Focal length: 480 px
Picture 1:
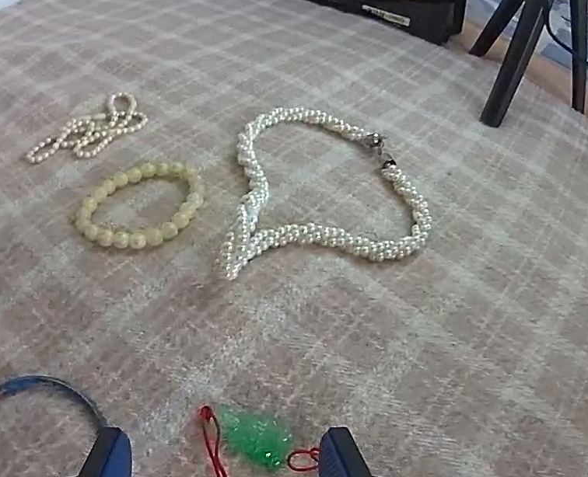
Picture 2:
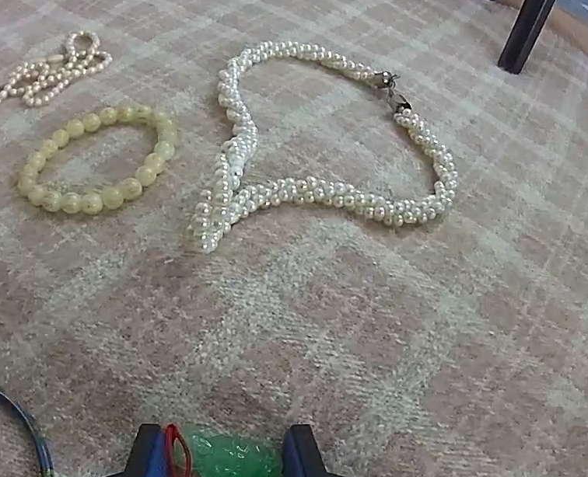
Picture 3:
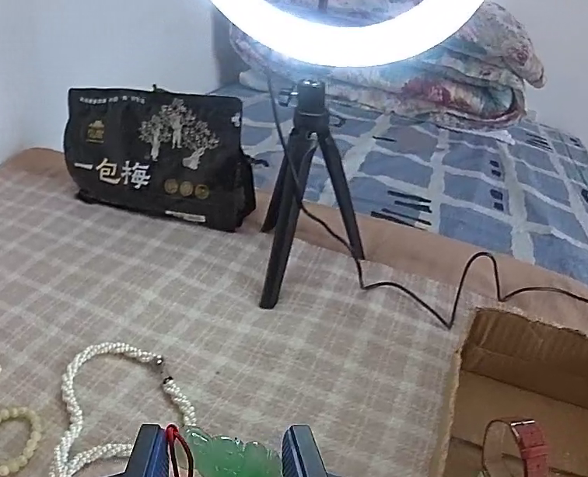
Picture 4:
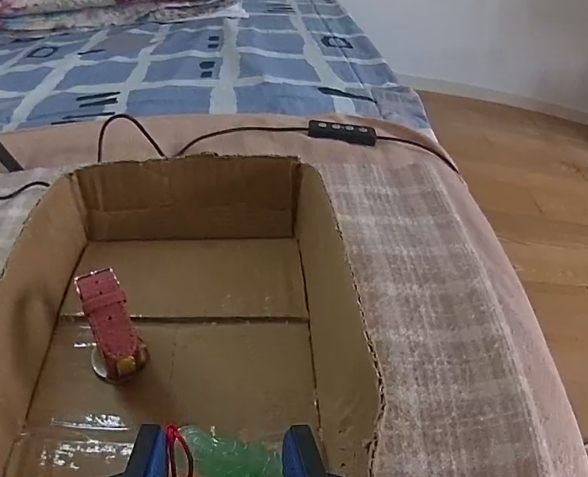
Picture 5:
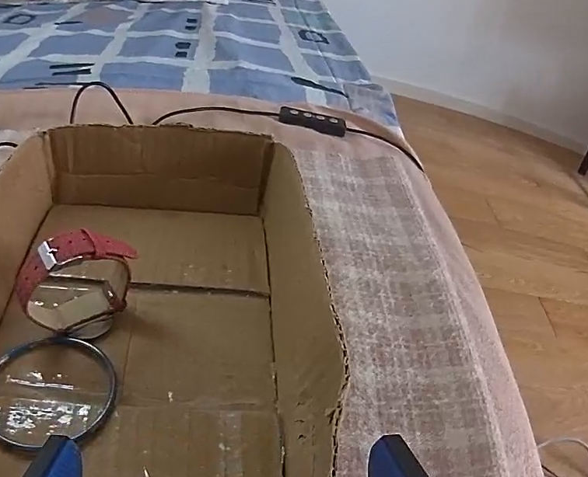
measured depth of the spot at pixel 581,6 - 1385 mm
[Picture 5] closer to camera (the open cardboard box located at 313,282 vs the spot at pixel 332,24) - the open cardboard box located at 313,282
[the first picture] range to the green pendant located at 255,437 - 148 mm
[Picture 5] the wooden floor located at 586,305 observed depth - 941 mm
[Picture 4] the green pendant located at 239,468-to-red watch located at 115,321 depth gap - 102 mm
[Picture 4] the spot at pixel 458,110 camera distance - 1493 mm
